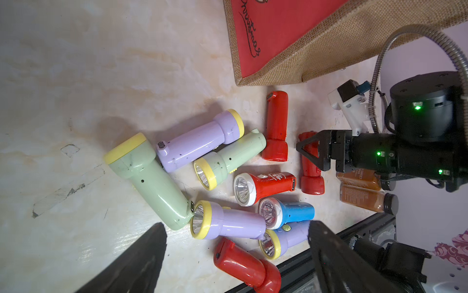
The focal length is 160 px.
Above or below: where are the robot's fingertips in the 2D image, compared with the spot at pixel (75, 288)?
above
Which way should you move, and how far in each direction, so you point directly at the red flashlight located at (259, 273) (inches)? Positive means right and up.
1.5, -8.1
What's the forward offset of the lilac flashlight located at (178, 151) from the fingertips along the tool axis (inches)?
4.5
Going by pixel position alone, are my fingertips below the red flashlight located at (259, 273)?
no
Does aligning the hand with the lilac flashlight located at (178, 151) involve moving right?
no
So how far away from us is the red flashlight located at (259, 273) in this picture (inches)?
10.3
